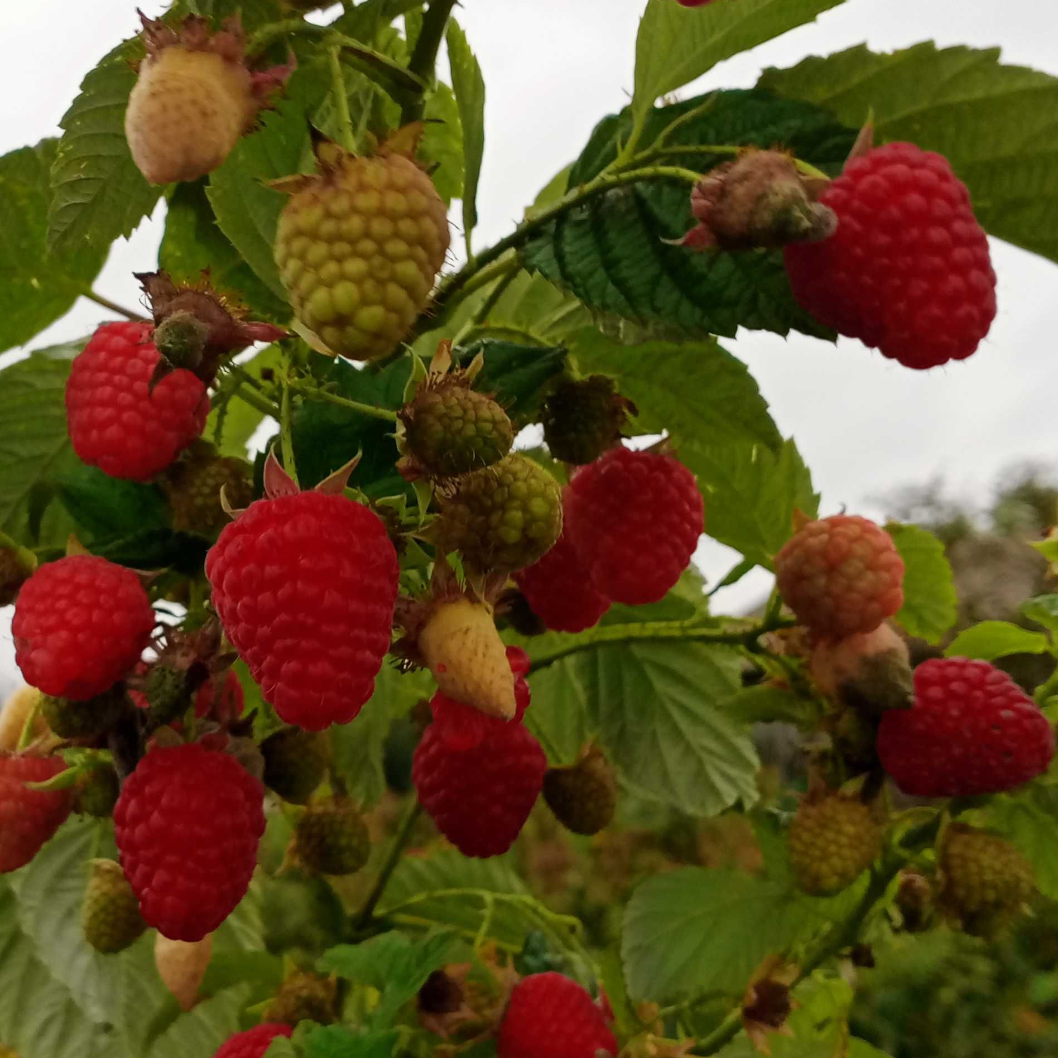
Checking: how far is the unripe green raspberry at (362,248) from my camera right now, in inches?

Roughly 5.5in.

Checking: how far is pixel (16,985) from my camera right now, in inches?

Roughly 9.6in.

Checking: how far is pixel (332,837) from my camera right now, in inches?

Roughly 8.4in.

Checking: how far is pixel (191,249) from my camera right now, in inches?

Roughly 7.6in.

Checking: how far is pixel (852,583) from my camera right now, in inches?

Roughly 7.8in.

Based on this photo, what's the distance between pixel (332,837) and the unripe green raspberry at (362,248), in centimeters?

It's about 9.2cm.

